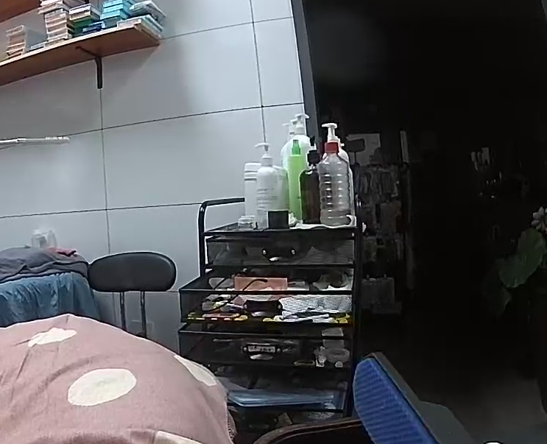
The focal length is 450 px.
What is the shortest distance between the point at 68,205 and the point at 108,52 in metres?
0.596

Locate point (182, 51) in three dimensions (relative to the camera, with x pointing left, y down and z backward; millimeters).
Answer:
(296, -594, -1472)

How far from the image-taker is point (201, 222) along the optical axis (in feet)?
3.166

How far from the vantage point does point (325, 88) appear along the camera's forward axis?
4.770 feet

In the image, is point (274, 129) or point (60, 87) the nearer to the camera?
point (274, 129)

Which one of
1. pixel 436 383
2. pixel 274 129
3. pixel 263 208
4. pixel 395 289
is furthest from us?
pixel 395 289

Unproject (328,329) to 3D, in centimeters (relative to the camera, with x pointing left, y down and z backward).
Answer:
(-10.3, 19.0, -79.6)

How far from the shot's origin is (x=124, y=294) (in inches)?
57.41

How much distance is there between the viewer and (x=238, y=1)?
1.425 metres

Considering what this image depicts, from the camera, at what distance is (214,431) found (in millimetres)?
392

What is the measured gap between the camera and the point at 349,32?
4.819 feet

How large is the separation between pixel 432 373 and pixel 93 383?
85.83 inches

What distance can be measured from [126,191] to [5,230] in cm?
61.7

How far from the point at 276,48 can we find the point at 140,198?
693mm

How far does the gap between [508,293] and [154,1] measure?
1.931 m

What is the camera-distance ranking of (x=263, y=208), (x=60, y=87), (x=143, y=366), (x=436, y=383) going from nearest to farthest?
(x=143, y=366) < (x=263, y=208) < (x=60, y=87) < (x=436, y=383)

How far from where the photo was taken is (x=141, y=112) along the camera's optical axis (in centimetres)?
151.0

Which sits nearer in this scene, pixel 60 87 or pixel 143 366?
pixel 143 366

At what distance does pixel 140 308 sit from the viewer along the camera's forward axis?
145.2cm

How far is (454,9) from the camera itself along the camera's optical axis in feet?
5.129

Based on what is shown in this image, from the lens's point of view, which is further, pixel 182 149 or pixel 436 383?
pixel 436 383

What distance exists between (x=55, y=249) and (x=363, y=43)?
4.352ft

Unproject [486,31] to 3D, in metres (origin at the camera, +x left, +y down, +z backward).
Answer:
(-0.949, -0.790, -1.661)
